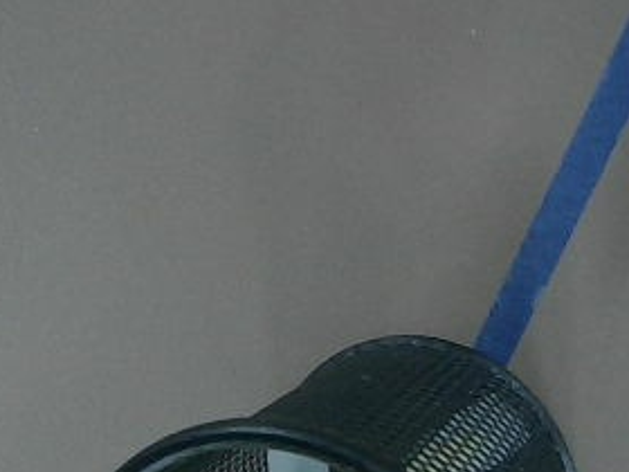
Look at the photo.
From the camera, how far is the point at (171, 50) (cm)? Roughly 29.1 centimeters.
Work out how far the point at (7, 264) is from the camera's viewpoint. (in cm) Roughly 32.0 centimeters from the viewpoint.
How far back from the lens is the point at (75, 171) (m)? Roughly 0.307 meters from the viewpoint.
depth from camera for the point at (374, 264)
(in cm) The depth is 27.6 centimeters.
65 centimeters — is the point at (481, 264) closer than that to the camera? Yes
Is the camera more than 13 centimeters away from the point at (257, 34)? Yes
